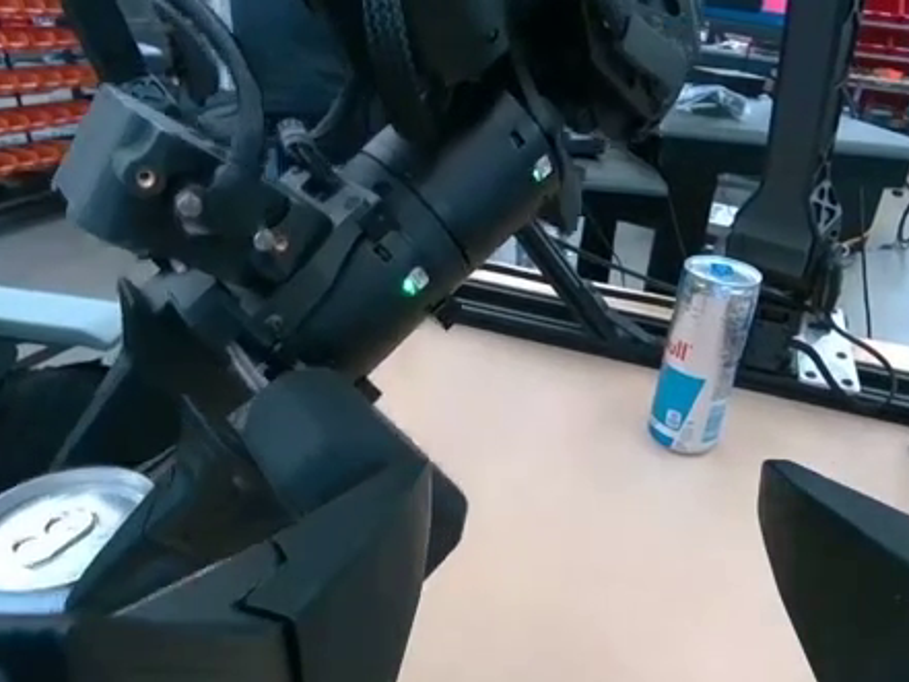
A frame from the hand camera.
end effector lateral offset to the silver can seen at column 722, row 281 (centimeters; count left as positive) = -11.4
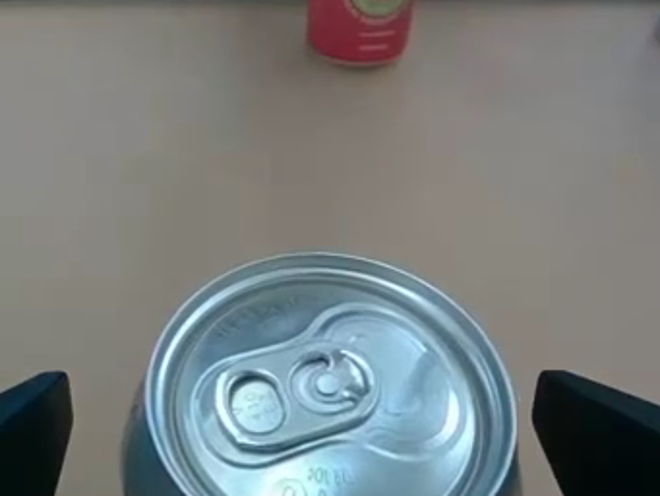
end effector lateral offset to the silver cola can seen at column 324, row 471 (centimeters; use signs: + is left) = -0.1
